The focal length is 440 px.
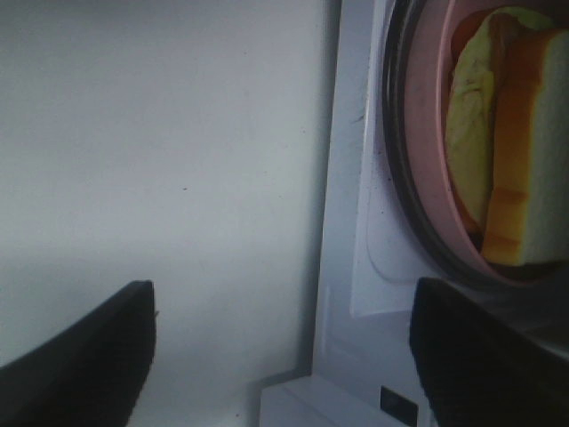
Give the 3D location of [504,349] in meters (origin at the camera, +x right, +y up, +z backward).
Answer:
(0.041, -0.028, -0.083)

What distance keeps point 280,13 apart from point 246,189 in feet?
0.331

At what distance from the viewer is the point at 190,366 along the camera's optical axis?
0.233 m

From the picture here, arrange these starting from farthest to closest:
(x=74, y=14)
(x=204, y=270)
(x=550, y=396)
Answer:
(x=204, y=270) → (x=74, y=14) → (x=550, y=396)

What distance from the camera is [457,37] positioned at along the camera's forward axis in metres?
0.254

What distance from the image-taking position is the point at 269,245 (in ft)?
0.835

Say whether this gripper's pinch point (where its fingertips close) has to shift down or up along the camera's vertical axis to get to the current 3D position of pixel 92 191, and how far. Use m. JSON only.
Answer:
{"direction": "up", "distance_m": 0.033}

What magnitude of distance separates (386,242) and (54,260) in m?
0.164

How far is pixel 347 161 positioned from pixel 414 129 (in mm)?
39

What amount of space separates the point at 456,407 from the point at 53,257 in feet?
0.564

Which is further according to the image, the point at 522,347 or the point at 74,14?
the point at 74,14

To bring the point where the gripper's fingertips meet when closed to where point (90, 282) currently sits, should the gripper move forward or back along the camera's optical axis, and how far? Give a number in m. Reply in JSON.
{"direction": "forward", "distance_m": 0.083}

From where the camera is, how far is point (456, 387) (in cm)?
9.7

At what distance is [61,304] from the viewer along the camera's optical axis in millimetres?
197

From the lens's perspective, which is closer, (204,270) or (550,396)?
(550,396)

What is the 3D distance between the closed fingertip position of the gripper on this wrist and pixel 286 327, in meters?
0.151

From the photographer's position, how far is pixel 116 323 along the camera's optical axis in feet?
0.304

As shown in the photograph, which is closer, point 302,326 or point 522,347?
point 522,347

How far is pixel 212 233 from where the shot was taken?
0.773 feet

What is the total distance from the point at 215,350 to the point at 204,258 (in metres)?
0.051

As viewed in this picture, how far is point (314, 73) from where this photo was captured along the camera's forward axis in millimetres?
265

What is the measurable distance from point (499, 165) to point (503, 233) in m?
0.039

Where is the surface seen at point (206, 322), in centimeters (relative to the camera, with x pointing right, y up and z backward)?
(-4.1, -6.7, -23.6)

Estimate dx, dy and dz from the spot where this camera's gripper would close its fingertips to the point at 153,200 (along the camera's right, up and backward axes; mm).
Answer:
(-65, 29, -99)

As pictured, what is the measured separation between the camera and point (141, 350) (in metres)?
0.108

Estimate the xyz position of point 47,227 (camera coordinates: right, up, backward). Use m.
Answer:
(-0.104, -0.014, -0.196)

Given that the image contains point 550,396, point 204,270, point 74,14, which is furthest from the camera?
point 204,270
